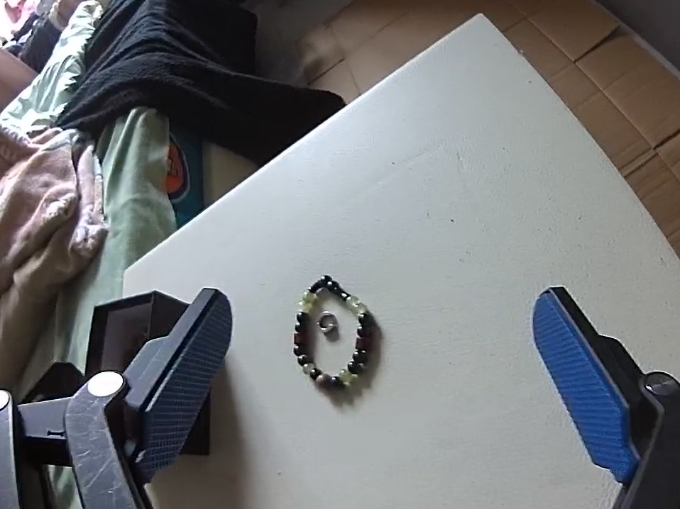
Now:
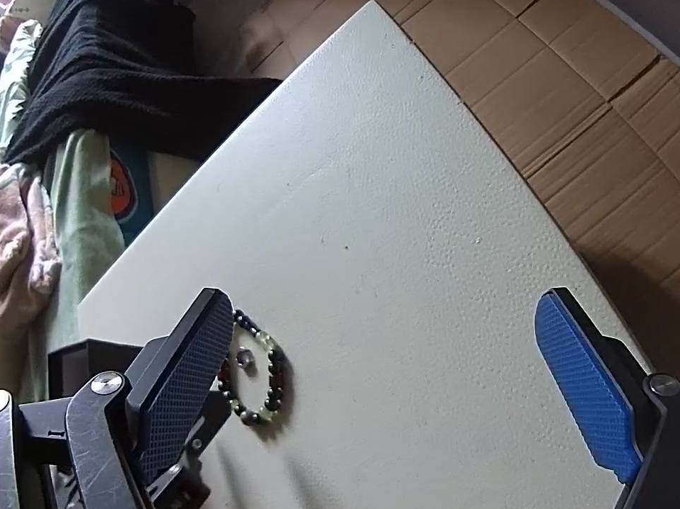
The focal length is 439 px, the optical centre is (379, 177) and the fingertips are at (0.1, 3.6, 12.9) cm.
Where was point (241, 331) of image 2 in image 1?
[328, 296]
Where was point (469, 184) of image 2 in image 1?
[578, 179]
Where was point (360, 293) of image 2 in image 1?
[463, 263]
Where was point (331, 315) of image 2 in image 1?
[430, 283]
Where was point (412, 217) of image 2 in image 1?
[520, 199]
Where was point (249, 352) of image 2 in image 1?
[334, 317]
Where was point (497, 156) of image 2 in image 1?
[605, 160]
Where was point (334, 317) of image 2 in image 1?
[434, 284]
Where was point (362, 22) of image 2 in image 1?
[471, 32]
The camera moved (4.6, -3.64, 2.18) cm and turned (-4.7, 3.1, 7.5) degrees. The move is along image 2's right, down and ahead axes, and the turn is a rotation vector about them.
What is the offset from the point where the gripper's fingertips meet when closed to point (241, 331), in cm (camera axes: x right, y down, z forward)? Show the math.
Match in image 1: (328, 296)
Lens distortion: too large to triangulate
Estimated depth ≈ 24.7 cm
Right of the camera ≈ -8.4 cm
Down from the camera ≈ 9.4 cm
Offset = (right, down, depth) − fingertips = (-8.4, 9.4, 24.7) − (0.1, 3.6, 12.9) = (-8.5, 5.8, 11.8) cm
Would closing now pinch that exact spot? no
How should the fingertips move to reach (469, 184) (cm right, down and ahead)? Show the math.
Match in image 1: (578, 179)
Lens distortion: too large to triangulate
Estimated depth ≈ 19.7 cm
Right of the camera = (x − centre x) × depth / focal length = (469 − 379) × 19.7 / 439 = 4.0 cm
Down from the camera = (y − centre y) × depth / focal length = (184 − 177) × 19.7 / 439 = 0.3 cm
Offset = (right, down, depth) − fingertips = (4.0, 0.3, 19.7) − (0.1, 3.6, 12.9) = (3.9, -3.3, 6.8) cm
Would closing now pinch that exact spot? no
